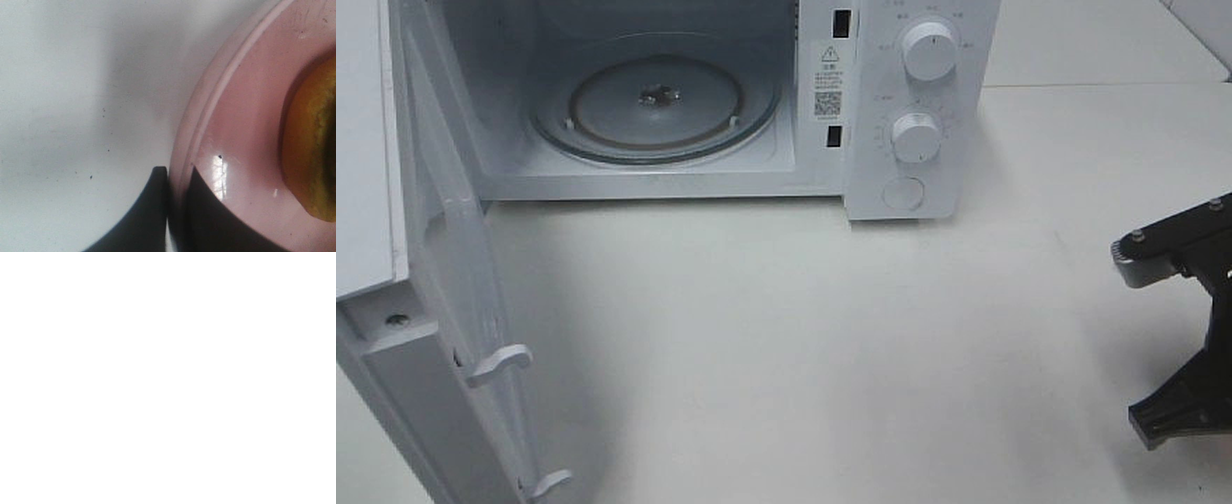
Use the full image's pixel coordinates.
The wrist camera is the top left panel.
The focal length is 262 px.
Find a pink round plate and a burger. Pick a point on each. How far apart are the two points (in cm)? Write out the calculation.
Pink round plate: at (246, 132), depth: about 13.5 cm
Burger: at (312, 152), depth: about 13.1 cm
Offset in the image plane: about 3.3 cm
Depth offset = 13.5 - 13.1 = 0.4 cm
Distance = sqrt(offset in the image plane^2 + depth offset^2) = sqrt(3.3^2 + 0.4^2) = 3.3 cm
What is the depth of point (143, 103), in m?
0.142
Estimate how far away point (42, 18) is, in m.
0.113
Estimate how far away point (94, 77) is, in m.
0.128
